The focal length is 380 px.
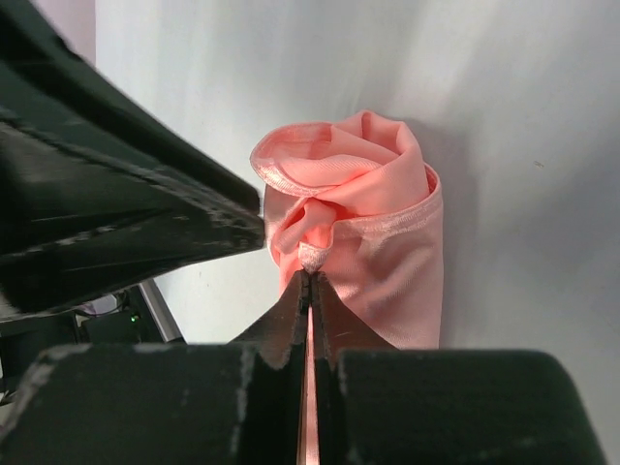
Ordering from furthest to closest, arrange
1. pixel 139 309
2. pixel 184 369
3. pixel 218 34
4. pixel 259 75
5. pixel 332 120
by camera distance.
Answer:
1. pixel 139 309
2. pixel 218 34
3. pixel 259 75
4. pixel 332 120
5. pixel 184 369

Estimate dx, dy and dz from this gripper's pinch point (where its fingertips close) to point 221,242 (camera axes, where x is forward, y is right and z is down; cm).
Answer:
(-0.9, -3.3, -1.4)

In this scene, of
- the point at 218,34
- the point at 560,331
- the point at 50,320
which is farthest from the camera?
the point at 50,320

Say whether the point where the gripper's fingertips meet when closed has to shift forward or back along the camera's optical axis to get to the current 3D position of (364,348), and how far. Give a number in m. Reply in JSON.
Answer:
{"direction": "back", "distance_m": 0.072}

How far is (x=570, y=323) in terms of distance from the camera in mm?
115

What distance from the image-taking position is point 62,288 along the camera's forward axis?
12.4 centimetres

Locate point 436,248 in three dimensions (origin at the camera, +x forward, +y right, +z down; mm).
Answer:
(136, 44, 5)

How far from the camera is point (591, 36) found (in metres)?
0.10

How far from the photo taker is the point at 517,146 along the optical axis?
0.393 ft

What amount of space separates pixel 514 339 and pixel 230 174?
119 millimetres

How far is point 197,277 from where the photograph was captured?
335 mm

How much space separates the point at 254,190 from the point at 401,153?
0.06 m

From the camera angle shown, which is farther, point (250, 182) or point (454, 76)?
point (250, 182)

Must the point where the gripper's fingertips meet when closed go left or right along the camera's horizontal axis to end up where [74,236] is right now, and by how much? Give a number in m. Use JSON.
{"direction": "left", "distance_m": 0.076}

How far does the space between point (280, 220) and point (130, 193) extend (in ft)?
0.17

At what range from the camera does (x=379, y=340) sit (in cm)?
8.3

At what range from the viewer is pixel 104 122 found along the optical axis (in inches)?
4.66

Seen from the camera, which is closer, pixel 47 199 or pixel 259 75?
pixel 47 199

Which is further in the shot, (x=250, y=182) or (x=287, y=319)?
(x=250, y=182)

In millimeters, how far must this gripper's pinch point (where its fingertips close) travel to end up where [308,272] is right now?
9

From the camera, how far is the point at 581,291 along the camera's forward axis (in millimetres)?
111

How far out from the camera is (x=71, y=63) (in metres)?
0.12

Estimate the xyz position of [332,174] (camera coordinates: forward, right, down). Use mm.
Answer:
(132, 6, -21)

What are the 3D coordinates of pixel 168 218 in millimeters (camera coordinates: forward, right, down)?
(128, -49, -6)

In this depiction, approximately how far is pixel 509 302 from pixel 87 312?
0.46 m

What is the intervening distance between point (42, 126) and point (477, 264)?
13.9 centimetres

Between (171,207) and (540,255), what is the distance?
12.0cm
